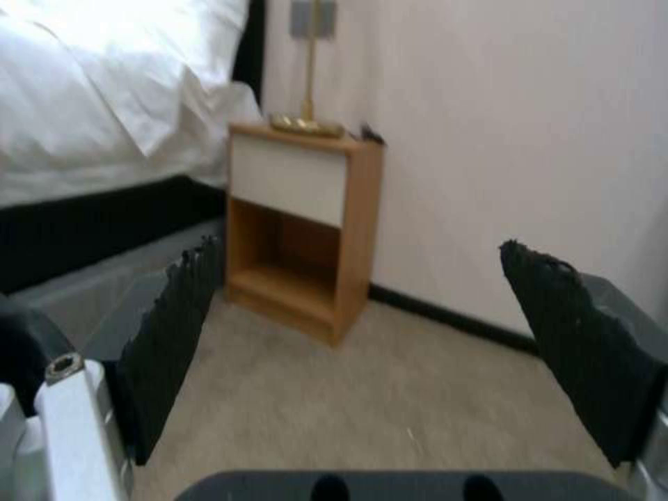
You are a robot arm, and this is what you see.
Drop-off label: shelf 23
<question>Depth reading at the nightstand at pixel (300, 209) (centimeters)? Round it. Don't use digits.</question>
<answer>Ninety-four centimetres.</answer>
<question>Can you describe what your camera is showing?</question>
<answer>My gripper's two dark fingers frame a carpeted bedroom corner with a white-covered bed and a wooden nightstand holding a brass-coloured lamp base against a pale wall.</answer>
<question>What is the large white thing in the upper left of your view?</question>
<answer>It is a bed with white bedding.</answer>
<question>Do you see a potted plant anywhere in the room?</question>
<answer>No, there is no potted plant in view.</answer>
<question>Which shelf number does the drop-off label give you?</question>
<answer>Shelf 23</answer>
